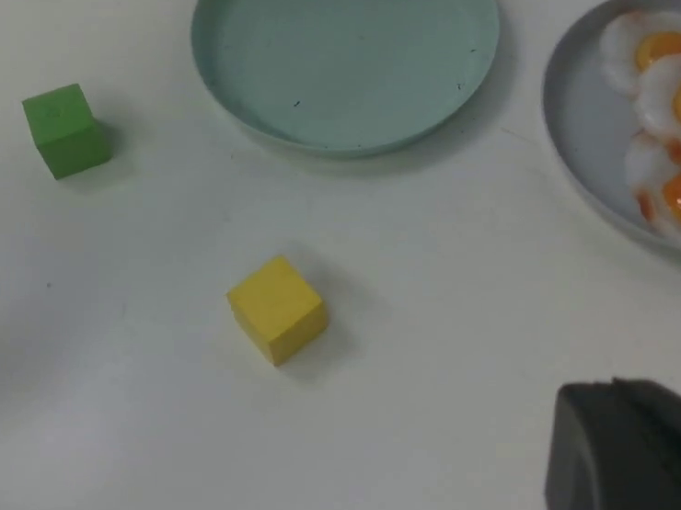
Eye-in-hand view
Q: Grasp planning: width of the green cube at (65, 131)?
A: 35 mm
